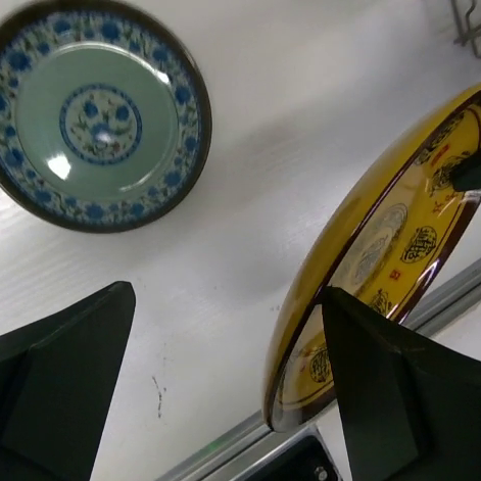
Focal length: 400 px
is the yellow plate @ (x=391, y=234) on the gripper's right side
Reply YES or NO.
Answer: YES
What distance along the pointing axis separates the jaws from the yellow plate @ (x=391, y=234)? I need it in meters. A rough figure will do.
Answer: 0.04 meters in the pointing direction.
